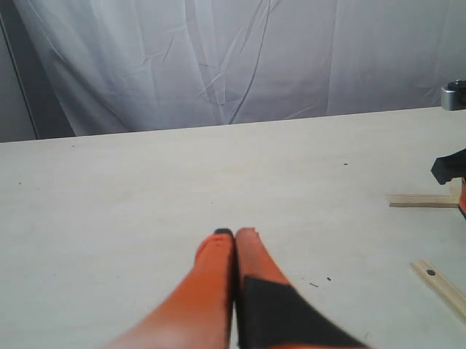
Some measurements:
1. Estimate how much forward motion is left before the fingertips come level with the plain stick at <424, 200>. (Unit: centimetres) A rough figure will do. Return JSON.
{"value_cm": 31}
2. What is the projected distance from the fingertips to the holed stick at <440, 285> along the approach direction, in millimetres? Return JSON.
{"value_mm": 177}
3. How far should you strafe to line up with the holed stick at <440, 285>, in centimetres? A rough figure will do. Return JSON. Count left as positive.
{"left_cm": -20}
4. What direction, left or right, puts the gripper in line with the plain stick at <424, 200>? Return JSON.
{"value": "right"}
